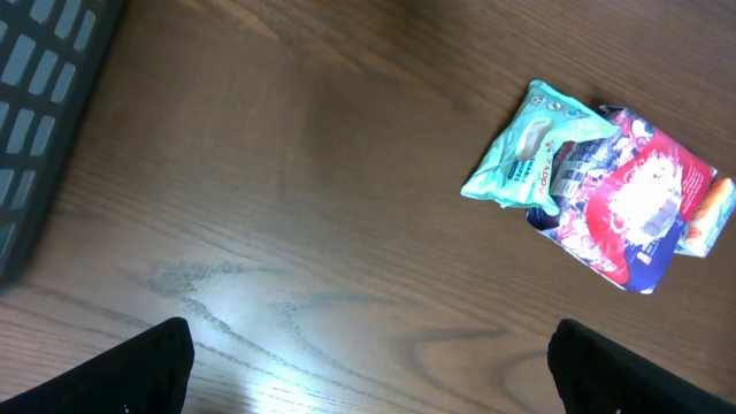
<question>How far ahead of your fingertips is the teal packet, counting only the way the gripper faces in cm?</question>
<answer>23.7 cm</answer>
<question>Is the teal packet left or right of the robot hand?</question>
<answer>right</answer>
